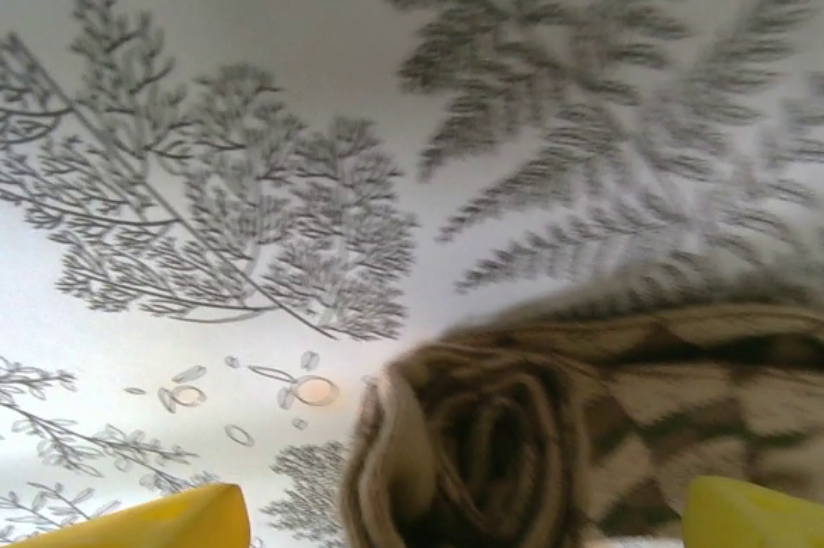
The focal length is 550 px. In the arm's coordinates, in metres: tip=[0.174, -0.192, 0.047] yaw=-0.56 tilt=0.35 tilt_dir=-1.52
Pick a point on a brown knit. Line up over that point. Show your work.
Brown knit: pixel (536, 423)
Going straight down, the gripper lands at: (439, 401)
Offset right in the image ≈ 0.018 m
Offset up in the image ≈ -0.001 m
Image right, in the arm's axes = (cos(yaw), sin(yaw)) = (cos(-0.56), sin(-0.56)) = (0.847, -0.531)
Image up, in the arm's axes = (-sin(yaw), cos(yaw)) = (0.531, 0.847)
Move = offset right × image right + offset up × image up = 0.018 × (0.847, -0.531) + (-0.001) × (0.531, 0.847) = (0.015, -0.010) m
Target = tip + move = (0.174, -0.192) + (0.015, -0.010) = (0.189, -0.202) m
Length of the move = √(0.015² + (-0.010)²) = 0.018 m
Lined up before moving (within 0.02 m)? 0.018 < 0.02, so yes
